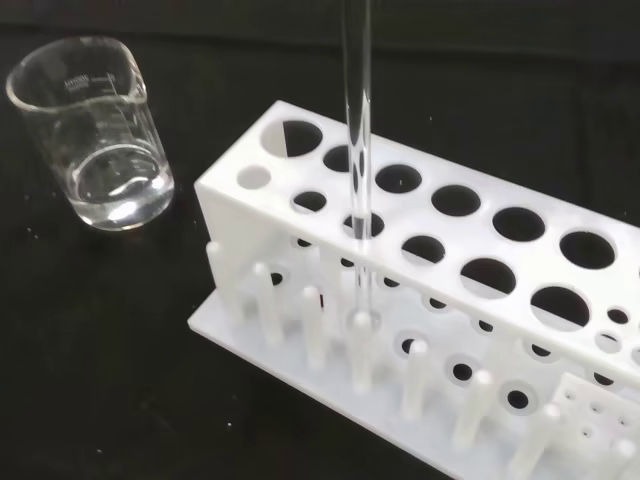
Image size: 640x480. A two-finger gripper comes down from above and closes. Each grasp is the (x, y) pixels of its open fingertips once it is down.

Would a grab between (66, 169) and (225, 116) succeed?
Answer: No

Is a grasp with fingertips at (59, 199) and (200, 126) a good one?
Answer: No

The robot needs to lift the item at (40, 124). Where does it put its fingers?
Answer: [[11, 142], [164, 90]]

